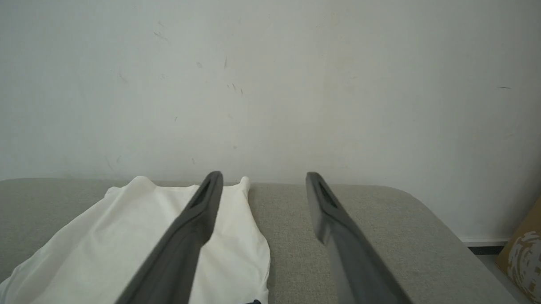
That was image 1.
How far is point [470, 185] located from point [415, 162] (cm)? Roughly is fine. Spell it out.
twenty-one centimetres
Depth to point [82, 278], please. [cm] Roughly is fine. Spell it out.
twenty-six centimetres
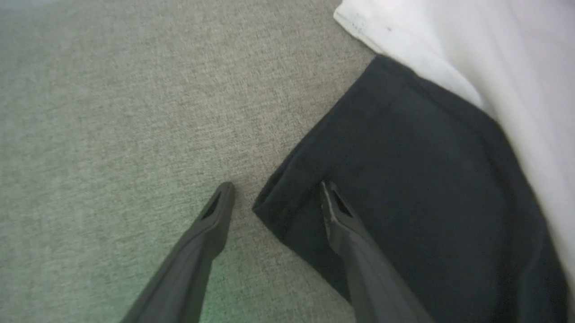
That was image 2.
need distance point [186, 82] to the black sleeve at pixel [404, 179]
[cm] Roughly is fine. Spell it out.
twelve centimetres
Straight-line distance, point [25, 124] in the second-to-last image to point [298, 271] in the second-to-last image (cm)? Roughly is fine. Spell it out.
eighty-four centimetres
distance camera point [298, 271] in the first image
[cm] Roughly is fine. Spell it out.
twenty-nine centimetres
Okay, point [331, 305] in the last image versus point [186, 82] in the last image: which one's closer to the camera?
point [331, 305] in the last image
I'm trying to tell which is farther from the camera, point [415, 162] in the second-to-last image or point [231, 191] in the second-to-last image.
point [415, 162] in the second-to-last image
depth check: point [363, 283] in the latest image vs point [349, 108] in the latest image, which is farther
point [349, 108] in the latest image
